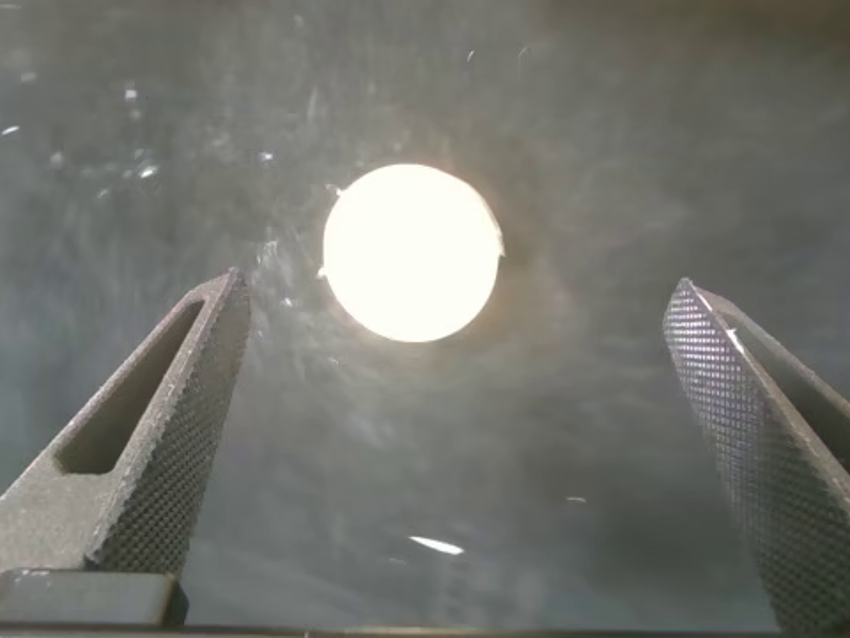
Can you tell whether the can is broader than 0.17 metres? no
